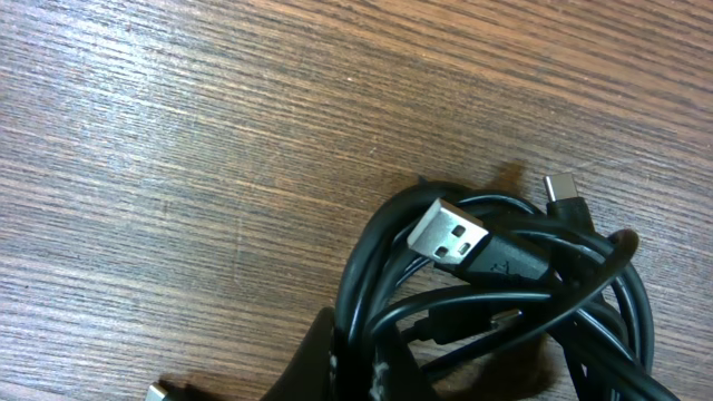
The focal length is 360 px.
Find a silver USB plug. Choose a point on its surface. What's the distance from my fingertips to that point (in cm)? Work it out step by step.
Where the fingertips would meet: pixel (353, 329), depth ≈ 9.5 cm
Silver USB plug: pixel (447, 234), depth ≈ 8.6 cm
Ahead = object depth - fingertip depth = 8.6 - 9.5 = -0.9 cm
Right of the fingertips ≈ 2.2 cm
Down from the fingertips ≈ -2.6 cm
Total distance = √(ahead² + right² + down²) = √((-0.9)² + 2.2² + (-2.6)²) = 3.5 cm
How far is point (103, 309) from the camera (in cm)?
10.1
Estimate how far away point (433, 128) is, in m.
0.10
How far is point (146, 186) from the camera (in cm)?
9.9
